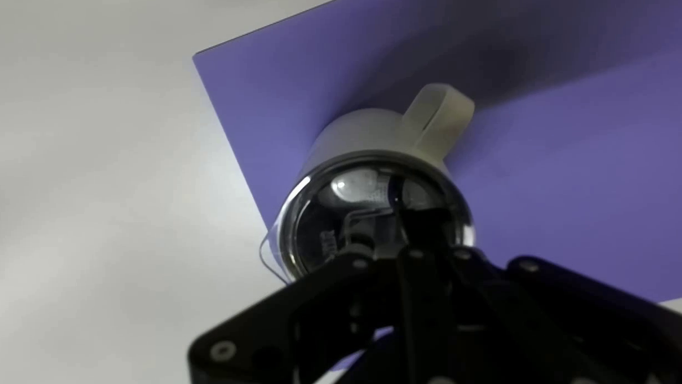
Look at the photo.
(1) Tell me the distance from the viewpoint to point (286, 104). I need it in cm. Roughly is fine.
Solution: I'd estimate 26 cm.
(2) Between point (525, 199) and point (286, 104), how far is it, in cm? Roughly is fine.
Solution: Just about 17 cm.
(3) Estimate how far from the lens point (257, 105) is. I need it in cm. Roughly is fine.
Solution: I'd estimate 26 cm.
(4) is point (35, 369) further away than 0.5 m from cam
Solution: no
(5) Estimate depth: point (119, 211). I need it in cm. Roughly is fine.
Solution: I'd estimate 30 cm.
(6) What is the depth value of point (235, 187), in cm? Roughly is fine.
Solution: Close to 28 cm.
